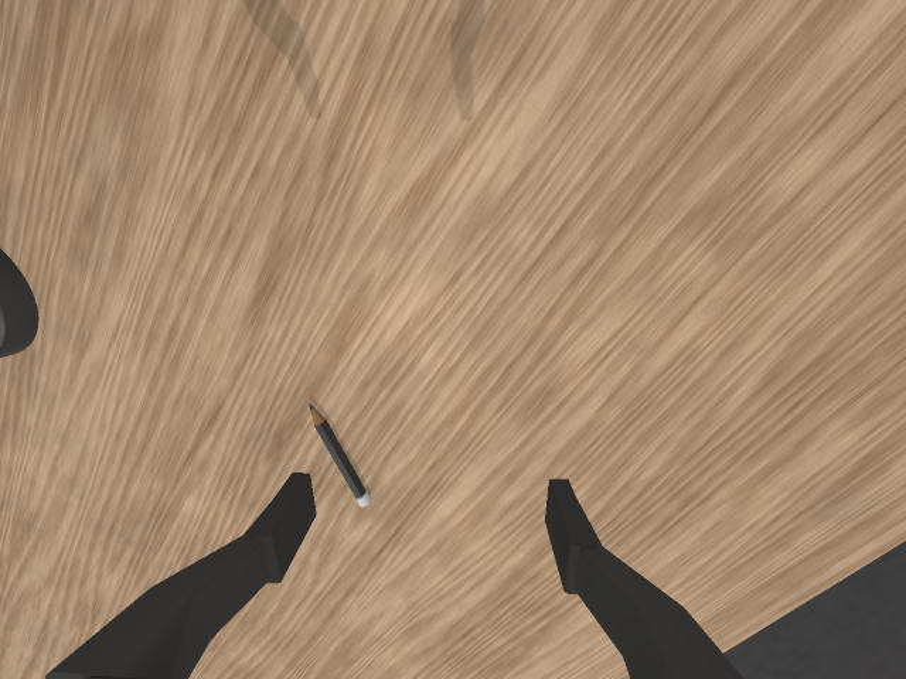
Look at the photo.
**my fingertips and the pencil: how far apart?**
0.160 m

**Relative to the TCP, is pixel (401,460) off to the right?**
nope

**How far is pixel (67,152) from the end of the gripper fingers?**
0.276 m

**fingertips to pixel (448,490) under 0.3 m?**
yep

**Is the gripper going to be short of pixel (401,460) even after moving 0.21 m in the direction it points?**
nope

